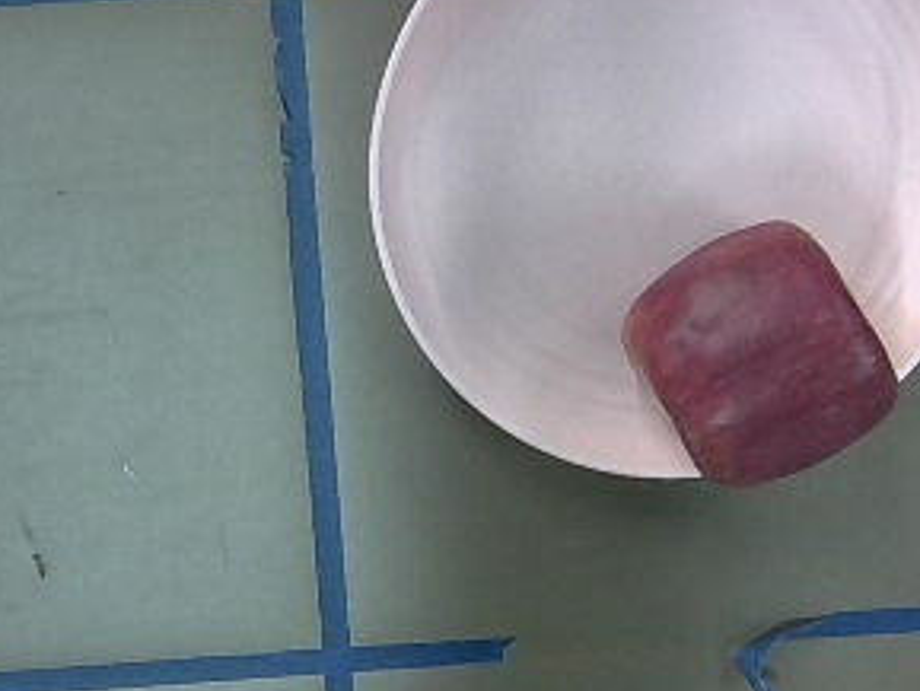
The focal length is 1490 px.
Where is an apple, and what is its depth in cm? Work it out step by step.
Pixel: (759, 348)
Endpoints: (689, 257), (820, 464)
Apparent size = √((820 − 689)² + (464 − 257)²) = 245 px
Real size ≈ 7.3 cm
Distance = focal length × real size / apparent size = 1490 × 7.3 / 245 = 44.4 cm
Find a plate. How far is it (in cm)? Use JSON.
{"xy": [644, 71], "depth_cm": 47.4}
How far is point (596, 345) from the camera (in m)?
0.494
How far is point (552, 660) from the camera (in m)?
0.535
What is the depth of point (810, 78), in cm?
47.6
